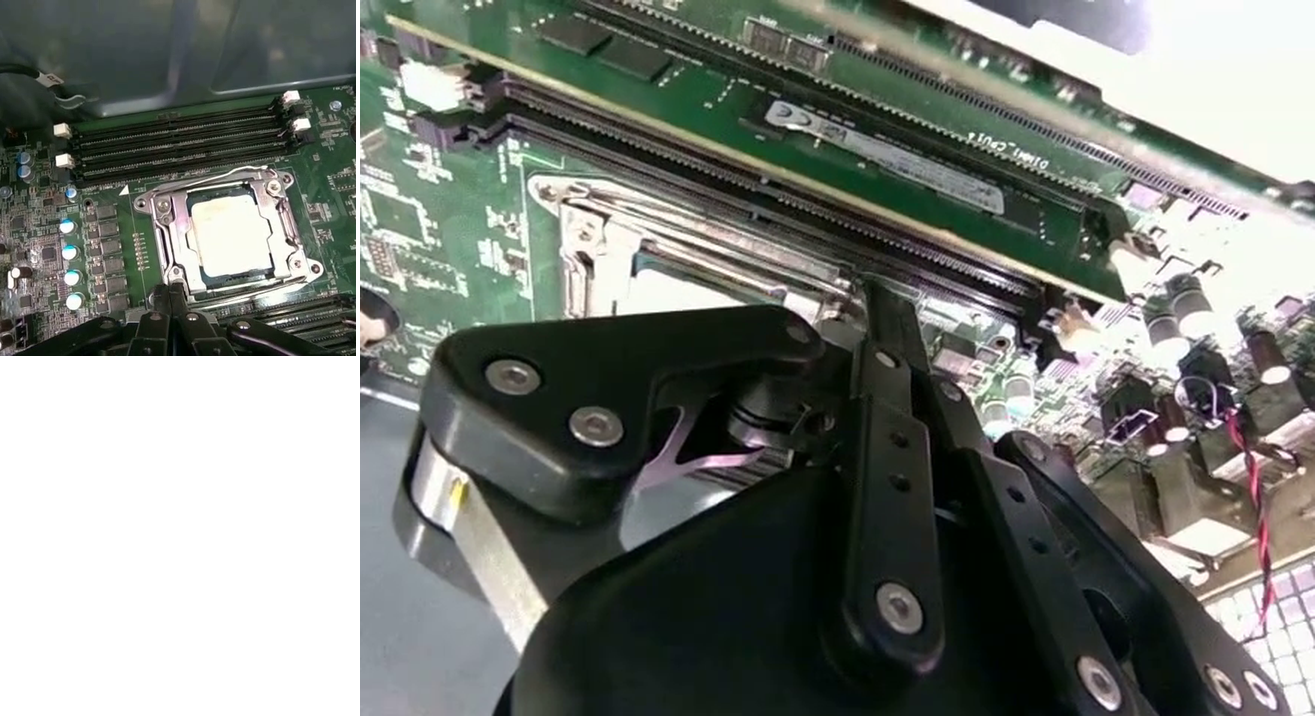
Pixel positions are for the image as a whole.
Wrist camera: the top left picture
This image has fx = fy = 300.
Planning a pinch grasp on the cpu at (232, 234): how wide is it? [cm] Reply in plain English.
Around 4.5 cm, I'd say.
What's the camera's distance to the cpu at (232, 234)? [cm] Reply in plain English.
I'd estimate 17.1 cm.
